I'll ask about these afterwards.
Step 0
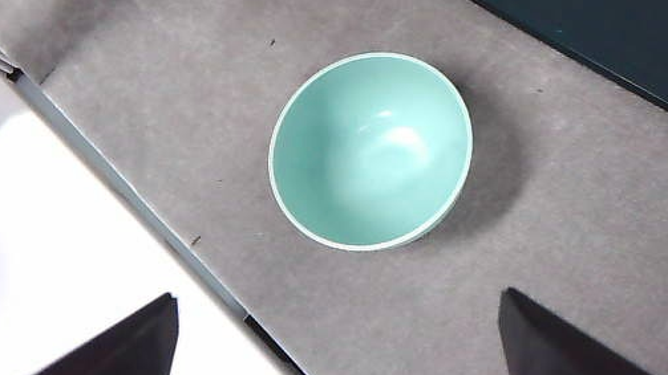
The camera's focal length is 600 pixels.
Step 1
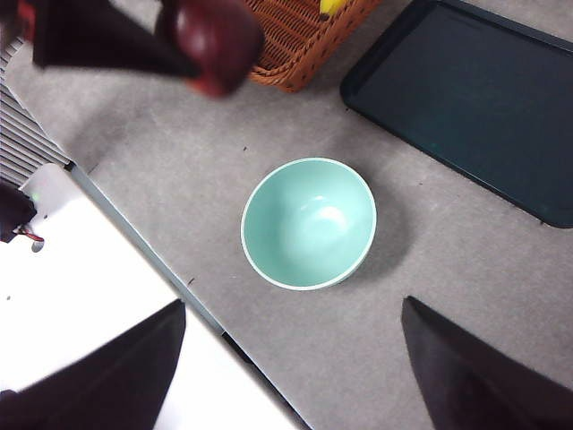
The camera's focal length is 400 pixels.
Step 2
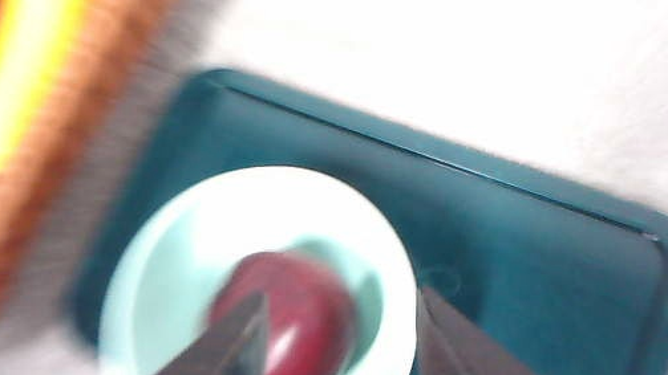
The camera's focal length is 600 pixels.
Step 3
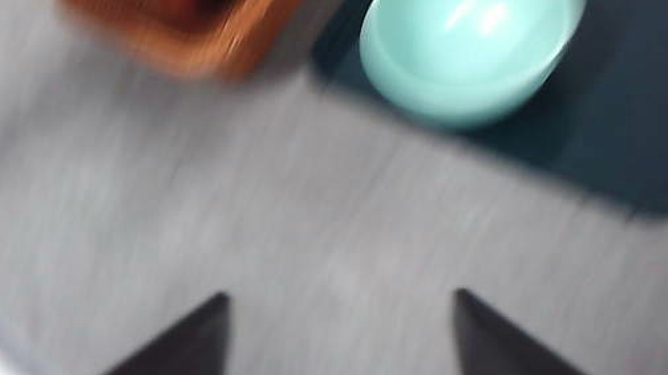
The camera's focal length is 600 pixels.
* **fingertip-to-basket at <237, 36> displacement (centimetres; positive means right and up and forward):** -6.8, +0.9, +29.8
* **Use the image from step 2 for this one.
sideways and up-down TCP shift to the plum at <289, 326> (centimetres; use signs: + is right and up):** -1.9, -6.6
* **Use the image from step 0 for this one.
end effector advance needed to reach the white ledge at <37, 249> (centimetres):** 29.6
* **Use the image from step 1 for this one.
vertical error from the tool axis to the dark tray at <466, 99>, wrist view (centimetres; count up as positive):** +3.2
